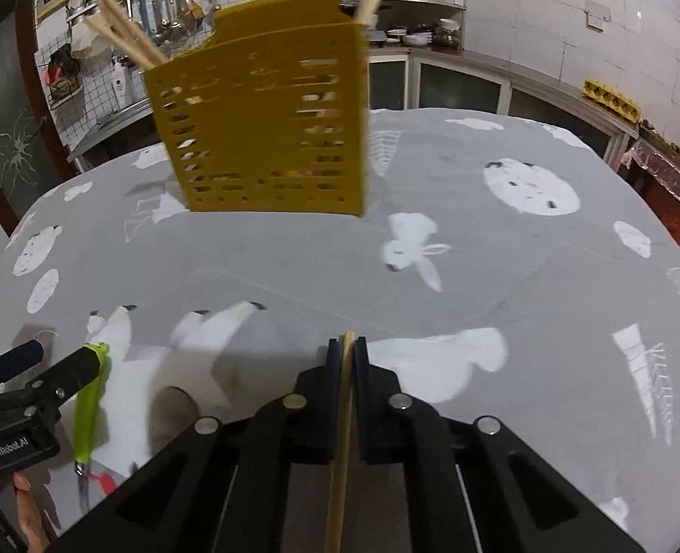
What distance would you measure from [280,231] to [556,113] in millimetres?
1168

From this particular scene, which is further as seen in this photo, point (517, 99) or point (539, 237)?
point (517, 99)

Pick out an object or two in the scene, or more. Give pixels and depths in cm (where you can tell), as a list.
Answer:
- yellow slotted utensil holder [270,123]: 15.6 cm
- wall grid [80,73]
- wooden chopstick [339,453]
- grey patterned tablecloth [506,263]: 16.1 cm

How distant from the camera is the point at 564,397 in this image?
0.104 m

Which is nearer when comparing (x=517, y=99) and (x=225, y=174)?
(x=225, y=174)

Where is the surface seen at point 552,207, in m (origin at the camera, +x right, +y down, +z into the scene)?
(0.186, -0.059, 0.195)

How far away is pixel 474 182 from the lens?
21.7 cm

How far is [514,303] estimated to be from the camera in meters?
0.142

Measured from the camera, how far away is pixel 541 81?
0.706 meters

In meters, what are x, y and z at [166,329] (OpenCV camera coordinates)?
(-0.103, 0.032, 0.147)

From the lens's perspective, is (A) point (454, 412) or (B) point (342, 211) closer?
(A) point (454, 412)

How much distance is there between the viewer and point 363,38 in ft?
0.374

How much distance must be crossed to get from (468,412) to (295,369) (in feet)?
0.273

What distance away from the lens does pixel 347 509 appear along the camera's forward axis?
88 mm

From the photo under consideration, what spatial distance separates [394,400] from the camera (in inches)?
3.06

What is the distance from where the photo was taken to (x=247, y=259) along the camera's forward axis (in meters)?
0.178

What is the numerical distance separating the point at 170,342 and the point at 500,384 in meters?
0.177

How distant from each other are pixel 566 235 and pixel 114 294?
0.353 m
